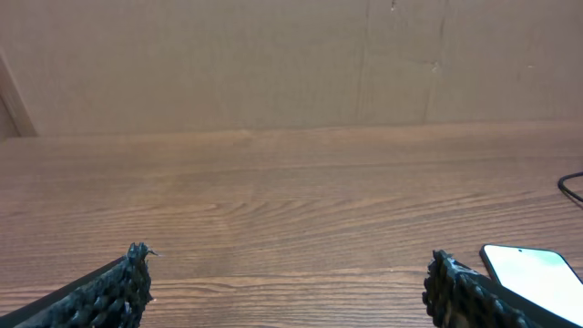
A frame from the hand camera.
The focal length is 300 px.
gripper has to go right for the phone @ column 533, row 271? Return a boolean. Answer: true
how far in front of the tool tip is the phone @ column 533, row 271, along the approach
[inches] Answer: 5.5 in
